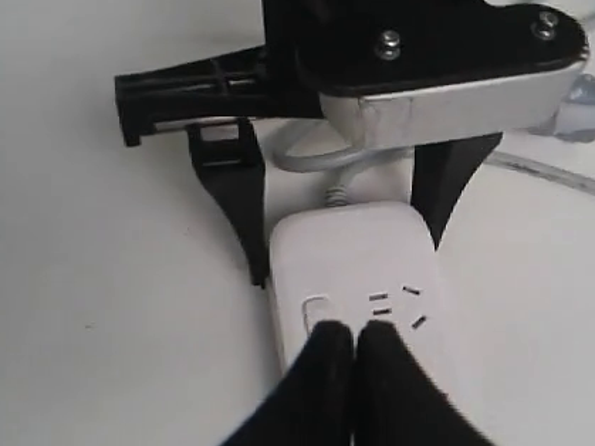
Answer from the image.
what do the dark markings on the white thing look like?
they're short dark slots, some level and some slanted.
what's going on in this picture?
a black and silver robot gripper is over a white power strip with a cord, lying on a pale surface.
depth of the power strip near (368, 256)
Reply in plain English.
Close to 0.301 metres.
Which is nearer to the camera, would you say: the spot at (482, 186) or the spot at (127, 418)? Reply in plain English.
The spot at (127, 418) is nearer the lens.
